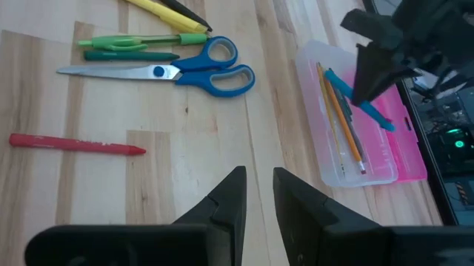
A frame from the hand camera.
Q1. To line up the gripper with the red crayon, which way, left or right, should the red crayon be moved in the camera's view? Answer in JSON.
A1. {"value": "right"}

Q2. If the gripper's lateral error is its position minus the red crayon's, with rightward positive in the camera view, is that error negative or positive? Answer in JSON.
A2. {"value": "positive"}

